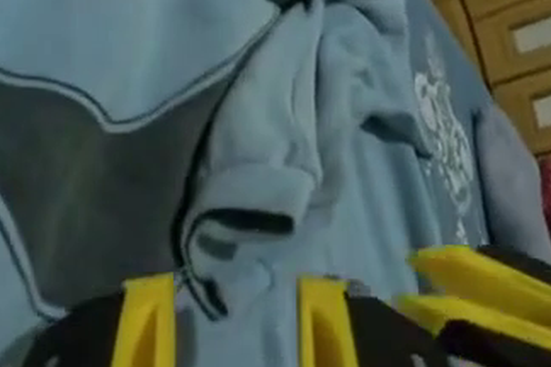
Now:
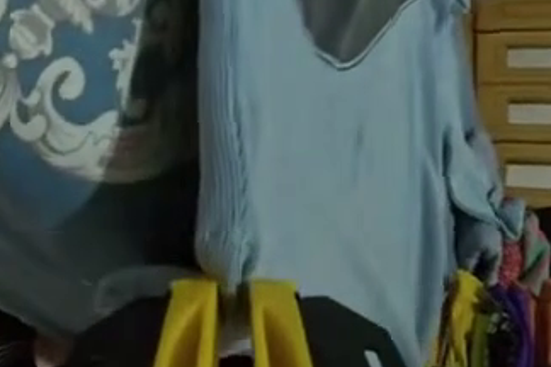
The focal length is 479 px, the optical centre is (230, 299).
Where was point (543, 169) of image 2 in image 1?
out of view
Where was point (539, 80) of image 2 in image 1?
out of view
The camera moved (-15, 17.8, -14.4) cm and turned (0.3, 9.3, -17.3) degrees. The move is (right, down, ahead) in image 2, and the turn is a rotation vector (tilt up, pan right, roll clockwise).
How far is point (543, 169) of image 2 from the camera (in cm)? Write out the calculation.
Same point in image 1: out of view, so can't triangulate
Depth by eye ≈ 168.7 cm
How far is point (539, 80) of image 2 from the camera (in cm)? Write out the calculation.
Same point in image 1: out of view, so can't triangulate
Depth by eye ≈ 178.5 cm
